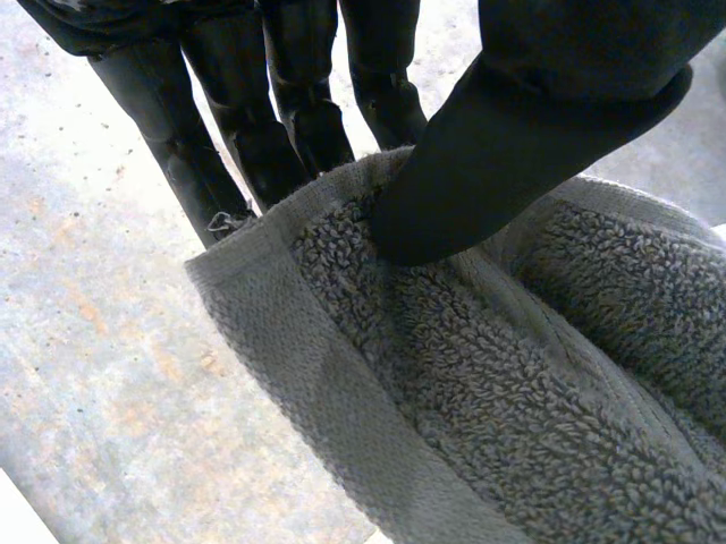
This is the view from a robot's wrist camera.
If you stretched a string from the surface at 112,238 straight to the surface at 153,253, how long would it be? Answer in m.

about 0.071 meters

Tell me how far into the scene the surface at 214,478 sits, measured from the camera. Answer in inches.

about 28.3 inches

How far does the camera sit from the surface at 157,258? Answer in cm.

about 76.3 centimeters

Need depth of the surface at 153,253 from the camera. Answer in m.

about 0.763 meters

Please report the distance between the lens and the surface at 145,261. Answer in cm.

about 75.8 centimeters

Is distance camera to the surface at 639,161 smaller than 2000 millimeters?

yes

